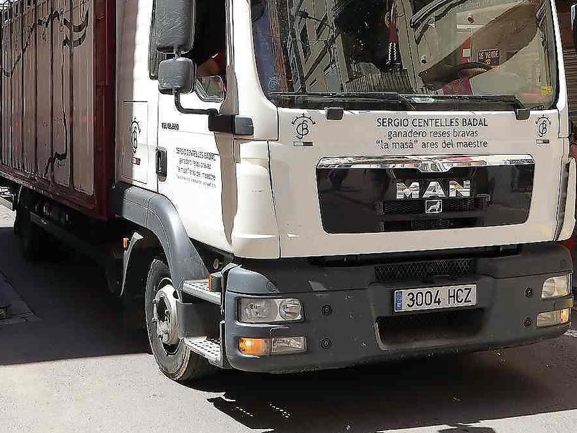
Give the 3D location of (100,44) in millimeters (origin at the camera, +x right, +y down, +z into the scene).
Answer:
(-1352, -1236, 6237)

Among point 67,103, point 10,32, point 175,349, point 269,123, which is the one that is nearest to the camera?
point 269,123

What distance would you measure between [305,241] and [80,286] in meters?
4.73

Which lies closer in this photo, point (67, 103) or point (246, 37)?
point (246, 37)

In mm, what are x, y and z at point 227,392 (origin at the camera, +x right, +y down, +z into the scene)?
(-383, 1071, 5602)

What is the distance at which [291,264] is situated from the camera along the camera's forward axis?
191 inches

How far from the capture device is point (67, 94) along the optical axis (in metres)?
7.17

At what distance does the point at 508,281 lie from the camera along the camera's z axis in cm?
524

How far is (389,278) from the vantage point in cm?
509

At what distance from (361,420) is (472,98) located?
6.28ft

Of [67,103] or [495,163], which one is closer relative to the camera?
[495,163]

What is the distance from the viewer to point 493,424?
17.0 ft

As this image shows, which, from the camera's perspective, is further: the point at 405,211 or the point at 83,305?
the point at 83,305

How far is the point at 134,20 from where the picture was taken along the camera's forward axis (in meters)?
5.97

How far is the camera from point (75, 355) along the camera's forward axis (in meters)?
6.48

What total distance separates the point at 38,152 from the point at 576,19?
5178 millimetres

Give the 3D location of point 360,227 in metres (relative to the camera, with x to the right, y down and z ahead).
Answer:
(0.38, 0.05, 4.85)

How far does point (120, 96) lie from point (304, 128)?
2079 mm

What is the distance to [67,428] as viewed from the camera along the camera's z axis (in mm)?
4963

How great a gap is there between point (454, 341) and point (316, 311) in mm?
876

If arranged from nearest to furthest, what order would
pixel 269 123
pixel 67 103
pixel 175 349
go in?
pixel 269 123 → pixel 175 349 → pixel 67 103

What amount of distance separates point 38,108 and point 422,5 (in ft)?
15.2

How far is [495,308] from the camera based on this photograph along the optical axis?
5.23 metres
